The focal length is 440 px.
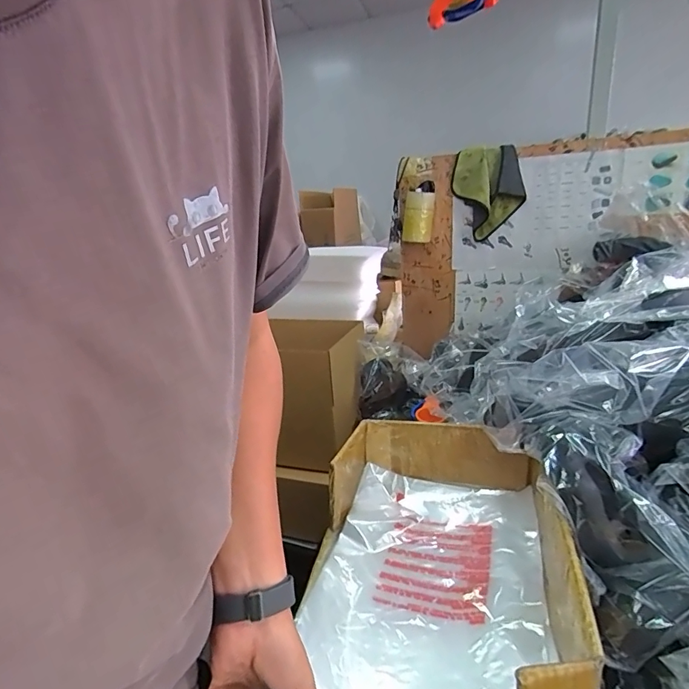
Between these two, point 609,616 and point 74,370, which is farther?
point 609,616

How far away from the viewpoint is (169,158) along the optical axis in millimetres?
220

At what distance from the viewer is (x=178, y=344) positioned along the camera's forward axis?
0.787ft

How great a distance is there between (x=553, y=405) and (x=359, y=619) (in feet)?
1.239

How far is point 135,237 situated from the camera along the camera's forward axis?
205 mm

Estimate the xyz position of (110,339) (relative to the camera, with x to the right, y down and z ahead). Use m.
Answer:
(-0.110, -0.002, 0.208)

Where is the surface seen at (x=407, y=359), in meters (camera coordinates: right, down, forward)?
(0.180, 0.044, 1.264)

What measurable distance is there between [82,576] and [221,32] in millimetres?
297

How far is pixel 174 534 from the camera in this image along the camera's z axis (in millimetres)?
267

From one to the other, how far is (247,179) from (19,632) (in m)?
0.261

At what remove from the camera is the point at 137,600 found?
255mm

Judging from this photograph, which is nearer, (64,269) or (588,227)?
(64,269)

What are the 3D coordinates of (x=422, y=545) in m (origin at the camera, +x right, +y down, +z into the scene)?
(0.124, 0.320, 0.701)

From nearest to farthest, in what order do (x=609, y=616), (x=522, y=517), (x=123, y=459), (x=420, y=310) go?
1. (x=123, y=459)
2. (x=609, y=616)
3. (x=522, y=517)
4. (x=420, y=310)

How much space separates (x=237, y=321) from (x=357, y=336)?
3.335 feet

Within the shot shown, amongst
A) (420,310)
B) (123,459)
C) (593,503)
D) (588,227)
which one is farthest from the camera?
(420,310)

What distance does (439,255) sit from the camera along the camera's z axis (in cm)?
129.1

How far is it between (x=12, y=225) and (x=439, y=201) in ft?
3.983

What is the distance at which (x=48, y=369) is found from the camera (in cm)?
18.5

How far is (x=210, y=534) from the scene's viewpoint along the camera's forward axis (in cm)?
29.6

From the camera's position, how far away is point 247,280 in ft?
1.002

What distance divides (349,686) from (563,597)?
0.290 m

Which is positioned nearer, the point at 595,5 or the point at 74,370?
the point at 74,370
